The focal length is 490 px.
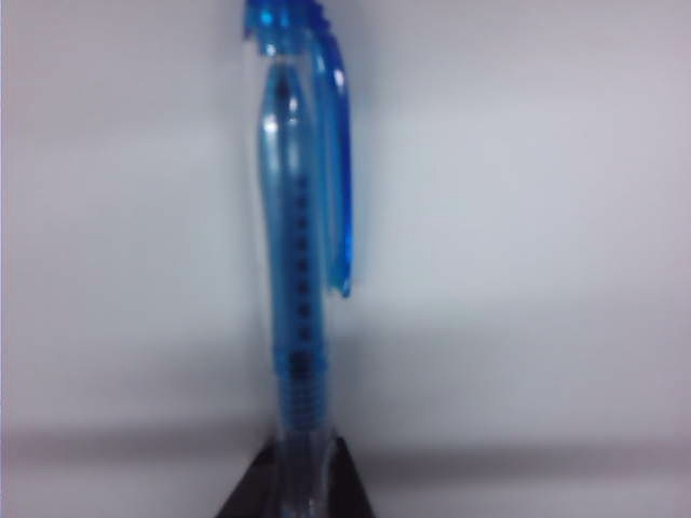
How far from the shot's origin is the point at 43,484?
116 millimetres

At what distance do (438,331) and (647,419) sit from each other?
0.162 ft

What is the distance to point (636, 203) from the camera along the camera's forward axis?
8.9 cm

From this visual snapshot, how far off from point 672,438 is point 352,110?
0.318 feet

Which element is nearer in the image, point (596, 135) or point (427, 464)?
point (596, 135)

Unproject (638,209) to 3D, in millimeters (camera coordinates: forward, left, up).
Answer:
(89, -52, 9)

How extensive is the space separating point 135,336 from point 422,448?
0.066 metres

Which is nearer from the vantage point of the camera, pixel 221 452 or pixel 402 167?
pixel 402 167

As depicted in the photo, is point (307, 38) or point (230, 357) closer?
point (307, 38)

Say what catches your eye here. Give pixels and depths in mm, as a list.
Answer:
- cap [302, 194]: 82 mm

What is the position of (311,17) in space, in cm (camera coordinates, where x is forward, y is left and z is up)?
(7.8, 0.6, 3.8)

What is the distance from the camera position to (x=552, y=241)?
92 mm

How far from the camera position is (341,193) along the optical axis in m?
0.085

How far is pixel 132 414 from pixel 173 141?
61 millimetres

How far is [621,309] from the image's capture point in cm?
9.6

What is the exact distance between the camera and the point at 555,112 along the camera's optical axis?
84 mm

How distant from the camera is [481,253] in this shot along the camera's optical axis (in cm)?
9.3

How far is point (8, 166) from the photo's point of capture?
89mm
